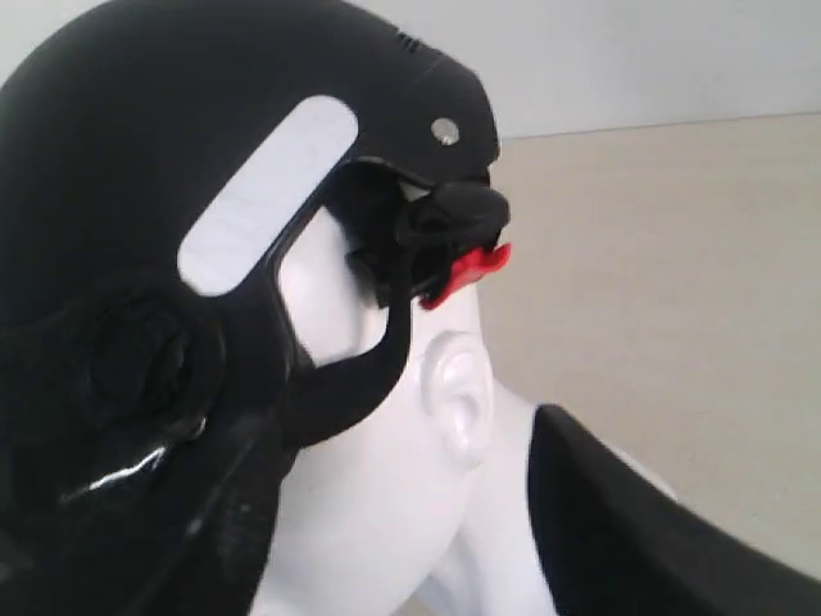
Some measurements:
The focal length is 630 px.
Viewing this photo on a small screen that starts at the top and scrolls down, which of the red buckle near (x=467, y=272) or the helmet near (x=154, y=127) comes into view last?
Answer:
the red buckle
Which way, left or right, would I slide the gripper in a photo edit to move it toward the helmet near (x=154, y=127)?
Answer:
left
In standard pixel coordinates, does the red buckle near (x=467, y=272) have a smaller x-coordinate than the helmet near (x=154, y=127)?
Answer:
no
